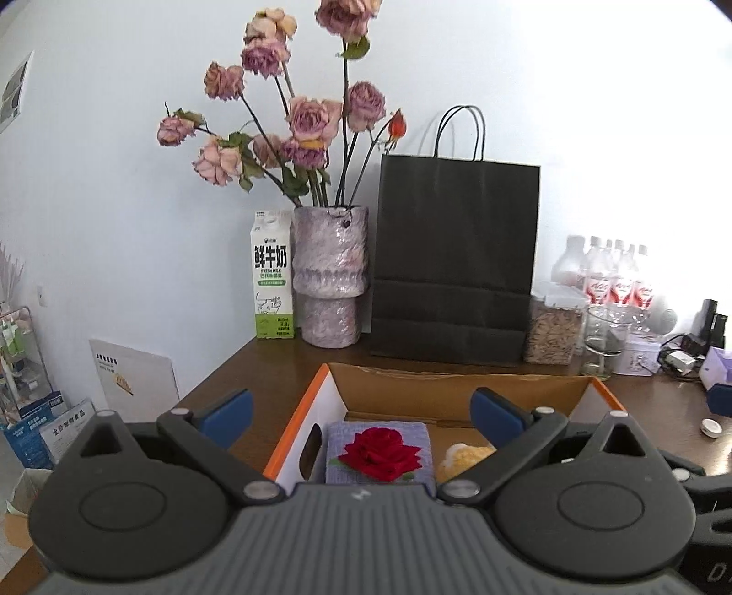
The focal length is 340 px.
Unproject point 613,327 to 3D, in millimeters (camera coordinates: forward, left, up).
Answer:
(510, -467, -40)

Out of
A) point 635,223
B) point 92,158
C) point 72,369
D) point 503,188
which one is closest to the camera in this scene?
point 503,188

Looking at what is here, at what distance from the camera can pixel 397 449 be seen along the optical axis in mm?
250

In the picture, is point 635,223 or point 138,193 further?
point 138,193

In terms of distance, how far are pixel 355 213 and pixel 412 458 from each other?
1.291ft

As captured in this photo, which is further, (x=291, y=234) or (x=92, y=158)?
(x=92, y=158)

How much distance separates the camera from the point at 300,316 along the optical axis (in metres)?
0.650

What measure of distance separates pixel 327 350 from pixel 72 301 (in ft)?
3.367

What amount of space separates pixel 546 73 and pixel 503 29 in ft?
0.398

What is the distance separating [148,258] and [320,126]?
0.629 m

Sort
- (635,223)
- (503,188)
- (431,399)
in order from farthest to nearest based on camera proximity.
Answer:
(635,223)
(503,188)
(431,399)

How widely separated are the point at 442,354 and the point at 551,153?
16.86 inches

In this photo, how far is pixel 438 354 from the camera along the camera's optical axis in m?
0.559

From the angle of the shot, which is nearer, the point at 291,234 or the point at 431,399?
the point at 431,399

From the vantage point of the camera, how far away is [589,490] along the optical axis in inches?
1.95

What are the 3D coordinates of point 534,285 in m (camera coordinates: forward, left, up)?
(0.566, -0.313, 0.037)

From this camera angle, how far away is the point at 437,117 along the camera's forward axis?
54.9cm

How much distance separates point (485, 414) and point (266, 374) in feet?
1.424

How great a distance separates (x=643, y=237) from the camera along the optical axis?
51.9cm

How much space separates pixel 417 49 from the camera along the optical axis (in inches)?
19.99

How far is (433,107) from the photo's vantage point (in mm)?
543

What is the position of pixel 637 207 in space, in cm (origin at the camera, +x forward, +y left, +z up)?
(50.6, -56.1, 20.1)

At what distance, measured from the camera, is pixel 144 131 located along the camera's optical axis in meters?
0.659
